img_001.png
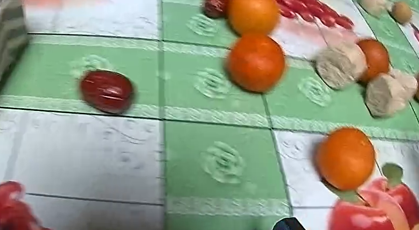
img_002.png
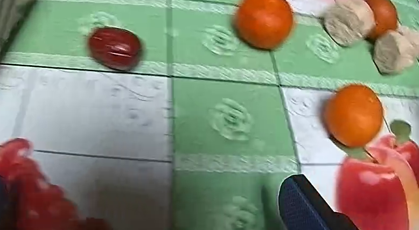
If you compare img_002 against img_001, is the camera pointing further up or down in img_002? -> down
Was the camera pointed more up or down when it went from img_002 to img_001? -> up
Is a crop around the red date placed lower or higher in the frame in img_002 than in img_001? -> higher
